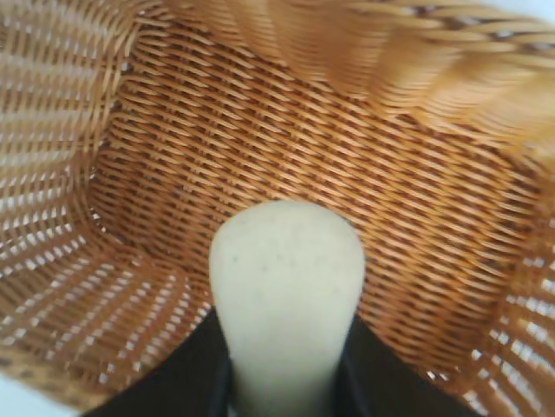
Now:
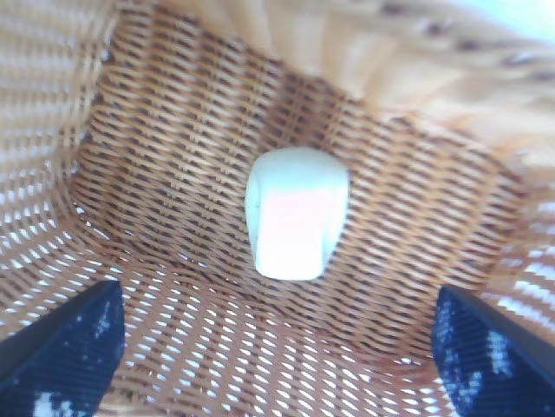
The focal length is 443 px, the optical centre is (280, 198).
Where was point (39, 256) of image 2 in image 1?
[53, 258]
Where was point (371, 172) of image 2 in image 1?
[380, 171]
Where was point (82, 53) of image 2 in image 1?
[104, 64]
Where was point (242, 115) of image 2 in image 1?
[252, 118]
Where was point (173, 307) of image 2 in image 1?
[184, 310]
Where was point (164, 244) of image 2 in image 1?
[176, 248]
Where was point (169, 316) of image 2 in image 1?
[179, 320]
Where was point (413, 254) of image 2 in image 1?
[429, 255]
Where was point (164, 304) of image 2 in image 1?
[175, 307]
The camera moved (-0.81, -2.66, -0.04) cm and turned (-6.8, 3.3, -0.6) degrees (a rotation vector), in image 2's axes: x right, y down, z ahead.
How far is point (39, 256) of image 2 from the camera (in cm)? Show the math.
Same point in image 1: (53, 258)
Lens distortion: small
With the camera's turn undone = (53, 258) rotated by (6.8, -3.3, 0.6) degrees = (22, 204)
Shift in y = 204 - 256 = -52 px
Pixels from centre = 204 - 198 = 6 px
Depth = (focal length * move down - pixels from centre * move ahead) / shift = (443 * (-2.66) - 6 * (-0.04)) / (-52) = (-1178.38 - (-0.24)) / (-52) = -1178.14 / (-52) = 22.7 cm
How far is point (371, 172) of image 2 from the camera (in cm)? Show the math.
Same point in image 1: (380, 171)
Lens distortion: small
With the camera's turn undone = (380, 171) rotated by (6.8, -3.3, 0.6) degrees = (355, 119)
Shift in y = 119 - 172 = -53 px
Pixels from centre = 119 - 198 = -79 px
Depth = (focal length * move down - pixels from centre * move ahead) / shift = (443 * (-2.66) - (-79) * (-0.04)) / (-53) = (-1178.38 - 3.16) / (-53) = -1181.54 / (-53) = 22.3 cm
